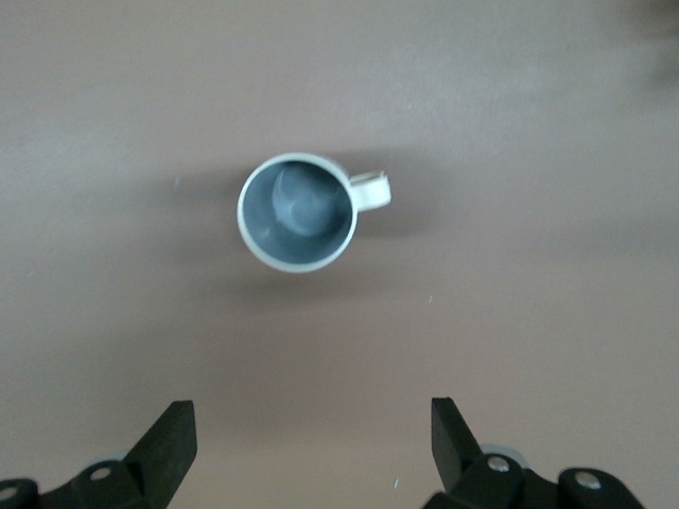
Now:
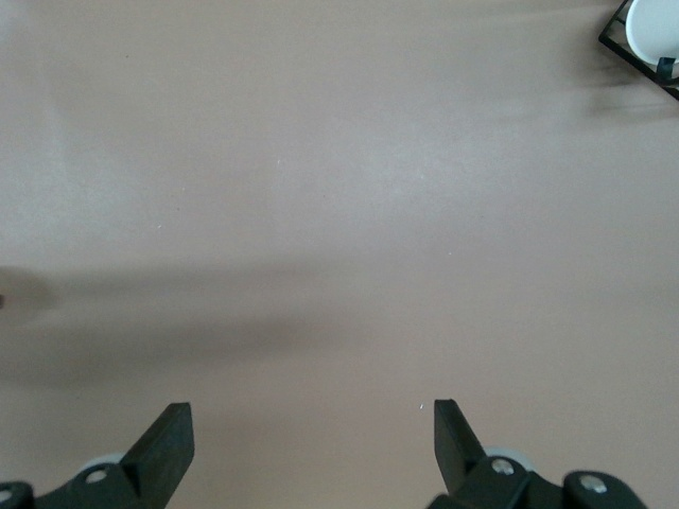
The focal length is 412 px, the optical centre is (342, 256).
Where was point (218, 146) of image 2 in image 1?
[91, 166]
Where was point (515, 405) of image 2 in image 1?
hidden
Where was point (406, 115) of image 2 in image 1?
[357, 105]
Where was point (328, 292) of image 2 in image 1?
[264, 353]
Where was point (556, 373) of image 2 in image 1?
[573, 446]
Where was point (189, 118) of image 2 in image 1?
[44, 126]
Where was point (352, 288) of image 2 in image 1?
[296, 349]
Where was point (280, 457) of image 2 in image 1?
out of view
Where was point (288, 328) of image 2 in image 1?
[218, 396]
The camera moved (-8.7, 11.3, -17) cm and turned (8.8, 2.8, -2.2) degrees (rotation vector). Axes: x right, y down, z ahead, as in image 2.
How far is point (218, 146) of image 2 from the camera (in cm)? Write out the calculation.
In image 1: (91, 166)
Lens distortion: small
Without the rotation = (91, 166) rotated by (-8.8, -2.8, 2.2) degrees = (71, 219)
Shift in x = 71 - 218 = -147 px
Pixels from centre = 71 - 342 = -271 px
Depth = (focal length × move right - pixels from centre × move ahead) / shift = (412 × (-8.7) - (-271) × (-17)) / (-147) = (-3584.4 - 4607) / (-147) = -8191.4 / (-147) = 55.7 cm
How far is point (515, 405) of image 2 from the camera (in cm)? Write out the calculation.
In image 1: hidden, so can't triangulate
Depth by eye ≈ 59.1 cm
